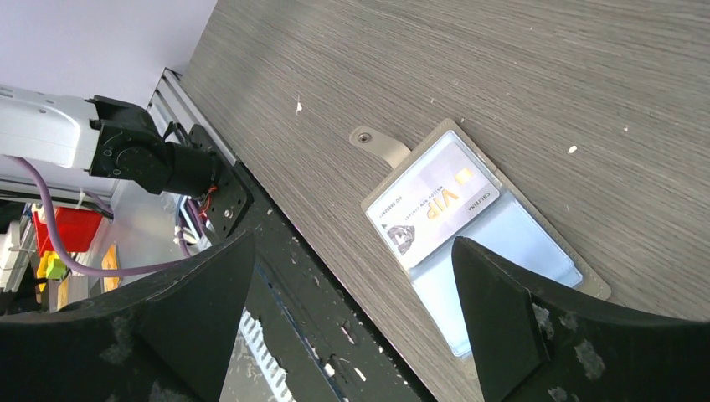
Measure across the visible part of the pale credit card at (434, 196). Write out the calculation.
Actual size ~ 9.0 cm
Endpoints: (384, 238), (474, 164)
Apparent size = sqrt((474 - 384)**2 + (238 - 164)**2) = 117 px
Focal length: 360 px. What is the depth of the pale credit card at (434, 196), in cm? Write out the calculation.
Distance from the camera = focal length * actual size / apparent size = 360 * 9.0 / 117 = 27.7 cm
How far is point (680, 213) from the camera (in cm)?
19.1
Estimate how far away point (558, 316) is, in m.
0.072
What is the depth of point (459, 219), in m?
0.257
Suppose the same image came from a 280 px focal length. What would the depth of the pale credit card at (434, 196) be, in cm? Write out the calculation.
Distance from the camera = focal length * actual size / apparent size = 280 * 9.0 / 117 = 21.5 cm
